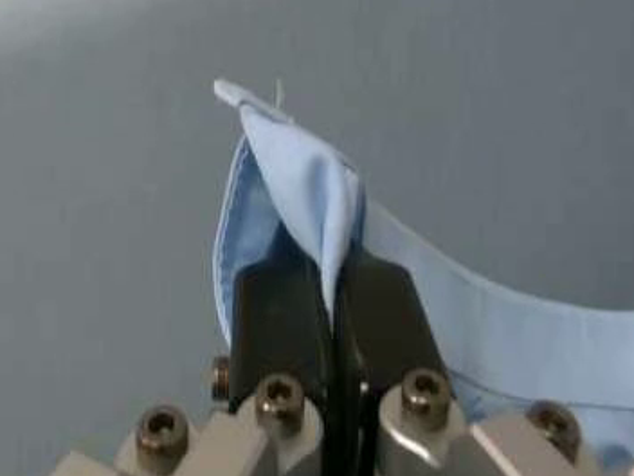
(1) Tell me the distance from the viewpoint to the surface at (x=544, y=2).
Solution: About 43.1 cm
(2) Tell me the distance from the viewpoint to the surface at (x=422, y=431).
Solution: About 9.4 cm
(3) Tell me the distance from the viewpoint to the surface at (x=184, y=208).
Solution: About 44.5 cm
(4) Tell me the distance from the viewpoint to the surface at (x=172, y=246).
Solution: About 45.2 cm
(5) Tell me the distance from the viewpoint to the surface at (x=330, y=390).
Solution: About 10.4 cm
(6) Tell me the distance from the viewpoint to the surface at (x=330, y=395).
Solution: About 10.3 cm
